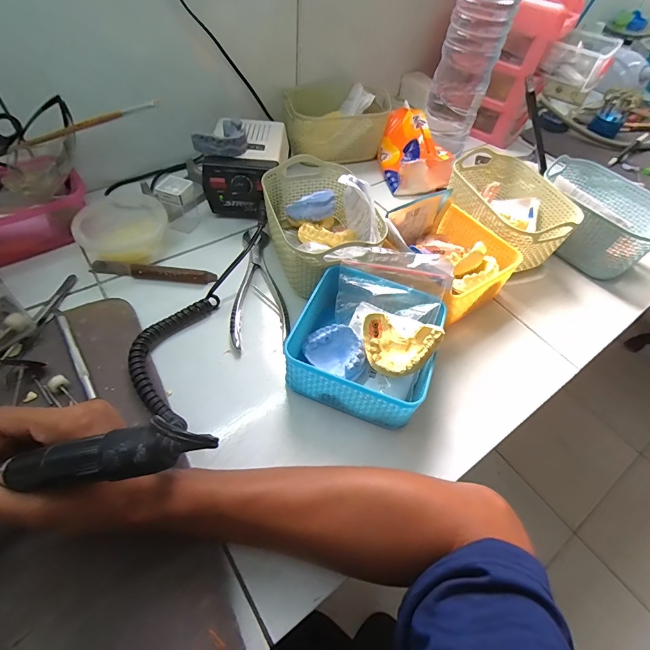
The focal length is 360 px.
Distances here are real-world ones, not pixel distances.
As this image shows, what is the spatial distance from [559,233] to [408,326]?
24.2 cm

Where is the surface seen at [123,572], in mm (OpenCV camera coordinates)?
(-148, 182, 264)

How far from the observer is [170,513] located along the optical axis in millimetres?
252

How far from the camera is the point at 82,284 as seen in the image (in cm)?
42.2

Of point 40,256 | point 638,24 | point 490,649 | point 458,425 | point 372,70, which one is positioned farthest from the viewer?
point 638,24

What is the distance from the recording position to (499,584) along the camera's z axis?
0.685 ft

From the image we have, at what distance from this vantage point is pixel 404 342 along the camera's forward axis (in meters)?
0.335

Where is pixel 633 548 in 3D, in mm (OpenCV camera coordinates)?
(892, 645, 1038)

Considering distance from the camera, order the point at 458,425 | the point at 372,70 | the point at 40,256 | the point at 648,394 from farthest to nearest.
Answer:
the point at 648,394, the point at 372,70, the point at 40,256, the point at 458,425

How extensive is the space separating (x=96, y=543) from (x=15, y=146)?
42.1 cm

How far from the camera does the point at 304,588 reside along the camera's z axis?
273mm

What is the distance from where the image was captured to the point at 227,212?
1.654ft

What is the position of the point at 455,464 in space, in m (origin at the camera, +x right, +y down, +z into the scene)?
(0.122, 0.130, 0.336)

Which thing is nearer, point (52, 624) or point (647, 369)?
point (52, 624)

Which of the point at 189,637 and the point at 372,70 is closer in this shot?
the point at 189,637

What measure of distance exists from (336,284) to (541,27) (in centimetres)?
56.7

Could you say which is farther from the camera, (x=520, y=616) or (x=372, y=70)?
(x=372, y=70)

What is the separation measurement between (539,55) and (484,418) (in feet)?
2.037

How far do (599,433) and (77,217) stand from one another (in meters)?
1.541

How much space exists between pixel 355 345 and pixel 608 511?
123.8 centimetres

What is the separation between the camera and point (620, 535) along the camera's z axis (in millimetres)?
1063

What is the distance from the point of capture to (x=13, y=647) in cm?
23.9

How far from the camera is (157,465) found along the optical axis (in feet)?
0.679
